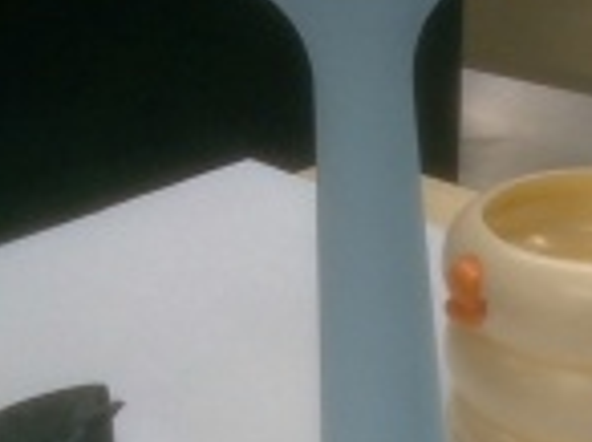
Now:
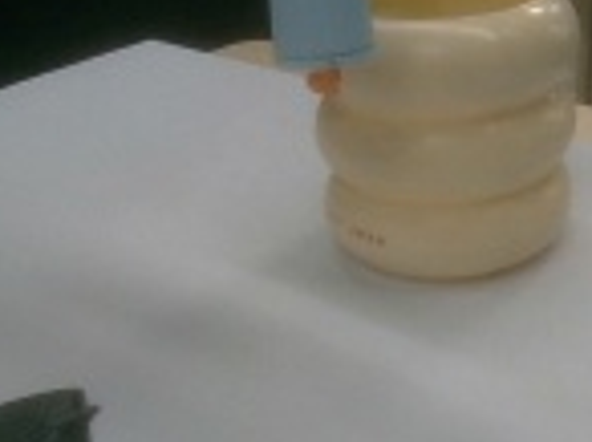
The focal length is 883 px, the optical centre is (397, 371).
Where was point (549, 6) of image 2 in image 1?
out of view
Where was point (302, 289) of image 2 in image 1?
out of view
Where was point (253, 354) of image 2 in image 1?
out of view
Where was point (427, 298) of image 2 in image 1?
out of view
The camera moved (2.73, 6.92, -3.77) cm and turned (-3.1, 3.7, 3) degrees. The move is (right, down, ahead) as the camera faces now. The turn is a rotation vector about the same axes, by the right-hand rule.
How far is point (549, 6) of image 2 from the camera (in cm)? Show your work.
In image 1: out of view, so can't triangulate
Depth ≈ 31.0 cm
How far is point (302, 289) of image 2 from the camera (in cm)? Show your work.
In image 1: out of view, so can't triangulate
Depth ≈ 35.2 cm
